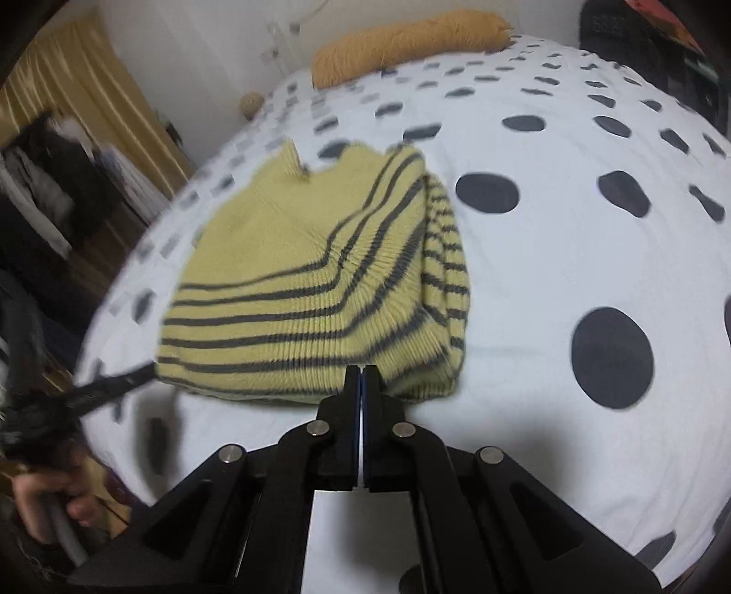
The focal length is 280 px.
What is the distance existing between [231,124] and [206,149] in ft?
0.99

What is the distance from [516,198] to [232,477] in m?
0.26

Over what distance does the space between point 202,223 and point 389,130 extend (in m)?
0.36

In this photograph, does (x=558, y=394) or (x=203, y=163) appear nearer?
(x=558, y=394)

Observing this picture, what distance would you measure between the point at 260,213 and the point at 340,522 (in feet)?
0.80

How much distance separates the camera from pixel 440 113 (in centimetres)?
35.3

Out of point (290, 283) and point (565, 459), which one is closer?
point (565, 459)

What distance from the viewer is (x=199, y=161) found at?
179.3 cm

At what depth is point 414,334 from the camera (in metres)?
0.12

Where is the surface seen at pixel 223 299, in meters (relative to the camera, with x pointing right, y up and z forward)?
(-0.100, 0.002, 0.185)

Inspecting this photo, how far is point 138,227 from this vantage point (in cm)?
132.6

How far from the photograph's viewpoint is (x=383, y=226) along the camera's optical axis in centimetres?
15.6

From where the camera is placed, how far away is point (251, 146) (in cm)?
66.1

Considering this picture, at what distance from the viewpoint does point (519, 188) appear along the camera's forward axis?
8.20 inches

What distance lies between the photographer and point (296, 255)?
17.7 cm

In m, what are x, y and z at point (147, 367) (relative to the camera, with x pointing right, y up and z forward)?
(-0.200, -0.061, 0.200)

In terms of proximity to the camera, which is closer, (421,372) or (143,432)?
(421,372)

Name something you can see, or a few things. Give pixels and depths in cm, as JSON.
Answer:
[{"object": "sweater", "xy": [319, 273], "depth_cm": 15.9}]
